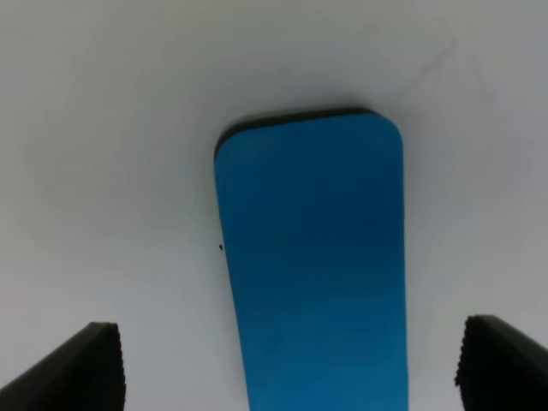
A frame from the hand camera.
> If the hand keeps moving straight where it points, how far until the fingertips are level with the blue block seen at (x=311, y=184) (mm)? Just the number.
31
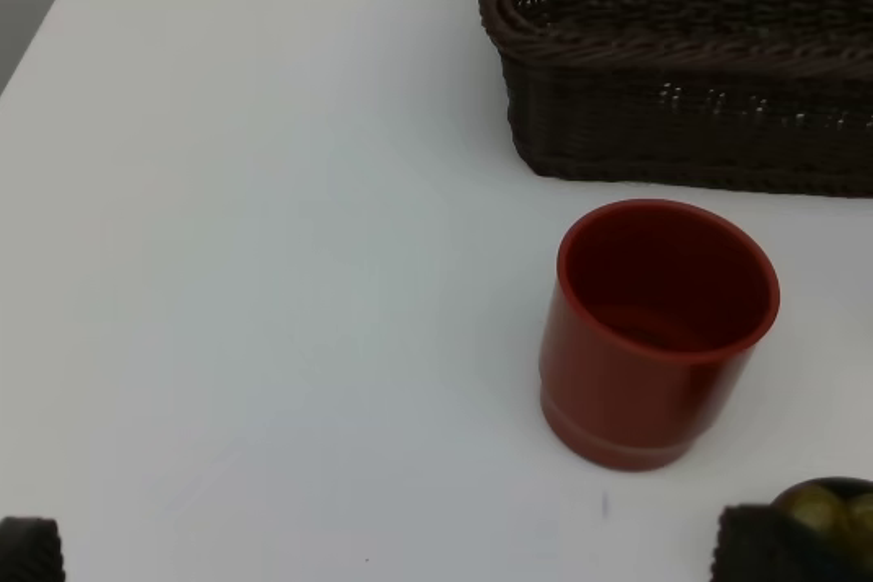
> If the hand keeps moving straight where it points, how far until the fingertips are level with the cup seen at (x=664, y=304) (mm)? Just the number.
290
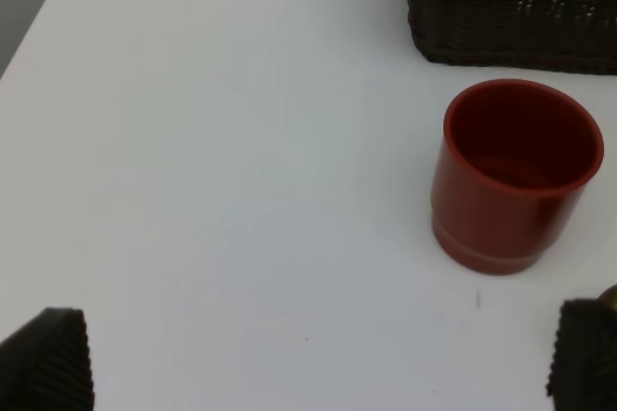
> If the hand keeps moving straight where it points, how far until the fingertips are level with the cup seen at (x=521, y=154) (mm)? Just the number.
290
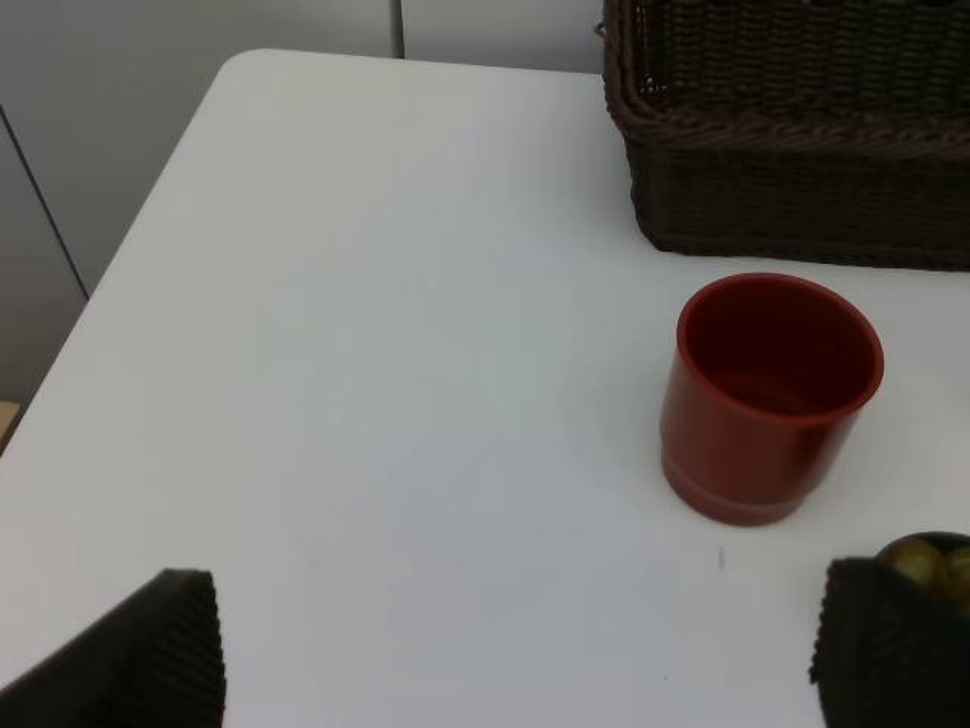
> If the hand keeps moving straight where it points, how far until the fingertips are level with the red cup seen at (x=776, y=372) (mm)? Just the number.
289
